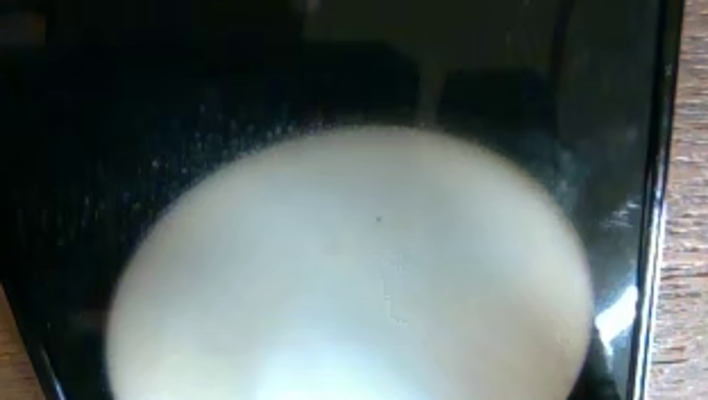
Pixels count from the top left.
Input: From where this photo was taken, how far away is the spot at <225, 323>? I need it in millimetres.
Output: From where the picture was taken, the spot at <225, 323> is about 83 millimetres away.
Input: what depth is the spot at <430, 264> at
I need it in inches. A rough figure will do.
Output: The spot at <430, 264> appears at a camera distance of 3 inches.
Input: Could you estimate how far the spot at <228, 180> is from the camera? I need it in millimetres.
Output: The distance between the lens and the spot at <228, 180> is 77 millimetres.
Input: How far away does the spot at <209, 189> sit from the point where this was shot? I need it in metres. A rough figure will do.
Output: The camera is separated from the spot at <209, 189> by 0.08 metres.
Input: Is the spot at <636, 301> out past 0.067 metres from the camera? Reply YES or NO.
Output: YES
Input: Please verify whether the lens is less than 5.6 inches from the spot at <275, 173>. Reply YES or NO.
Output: YES
